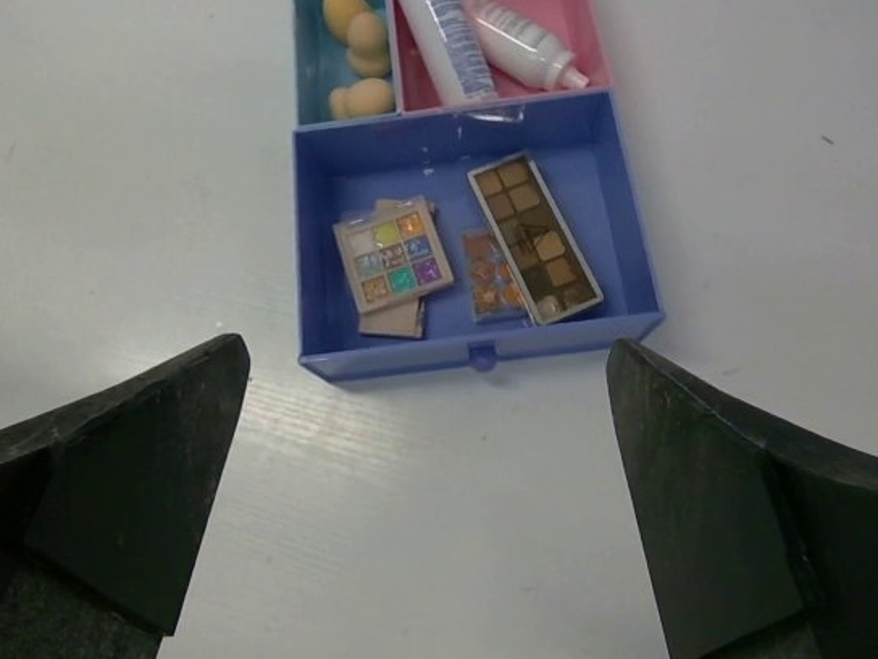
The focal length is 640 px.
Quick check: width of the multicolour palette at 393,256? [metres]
0.071 m or so.
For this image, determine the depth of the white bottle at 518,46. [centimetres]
The camera is 48.5 cm from the white bottle at 518,46.
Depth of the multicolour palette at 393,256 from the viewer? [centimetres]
Roughly 46.1 cm.
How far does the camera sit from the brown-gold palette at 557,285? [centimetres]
44.2 cm or so.
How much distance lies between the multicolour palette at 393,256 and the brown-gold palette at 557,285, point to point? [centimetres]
11.9 cm or so.
